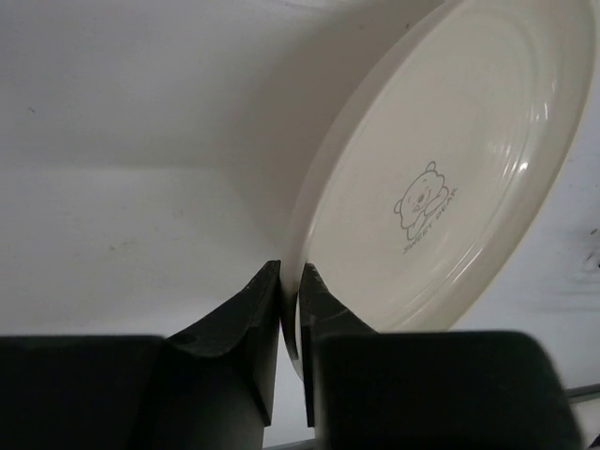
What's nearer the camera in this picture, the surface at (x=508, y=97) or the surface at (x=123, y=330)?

surface at (x=508, y=97)

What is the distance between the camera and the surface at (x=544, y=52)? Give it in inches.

6.4

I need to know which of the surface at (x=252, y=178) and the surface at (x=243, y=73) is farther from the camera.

surface at (x=252, y=178)

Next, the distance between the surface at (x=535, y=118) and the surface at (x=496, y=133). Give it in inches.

0.9

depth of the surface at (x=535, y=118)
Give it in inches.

7.3

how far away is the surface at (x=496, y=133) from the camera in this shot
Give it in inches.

7.3

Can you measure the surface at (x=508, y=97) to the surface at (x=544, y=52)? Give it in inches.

0.9

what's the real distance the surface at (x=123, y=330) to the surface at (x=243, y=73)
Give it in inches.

6.2

